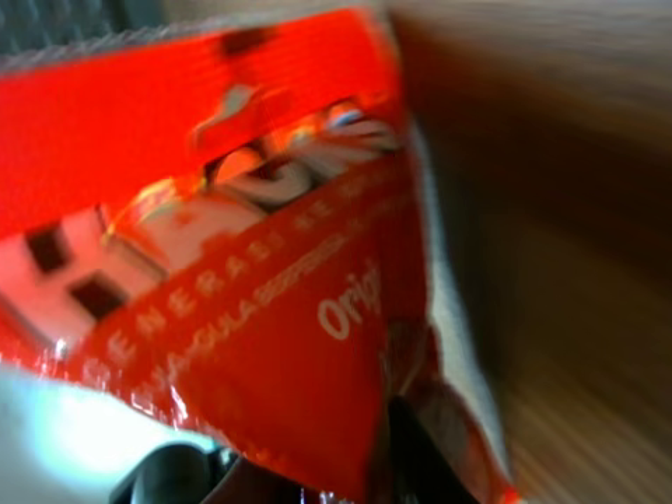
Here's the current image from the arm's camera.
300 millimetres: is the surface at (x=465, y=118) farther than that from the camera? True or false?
False.

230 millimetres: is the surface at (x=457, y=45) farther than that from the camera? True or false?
False.

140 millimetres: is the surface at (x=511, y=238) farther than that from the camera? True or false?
False.

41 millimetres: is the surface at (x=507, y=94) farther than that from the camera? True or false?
True.

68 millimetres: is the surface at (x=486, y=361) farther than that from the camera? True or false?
True.

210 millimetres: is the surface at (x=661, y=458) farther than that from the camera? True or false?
False.

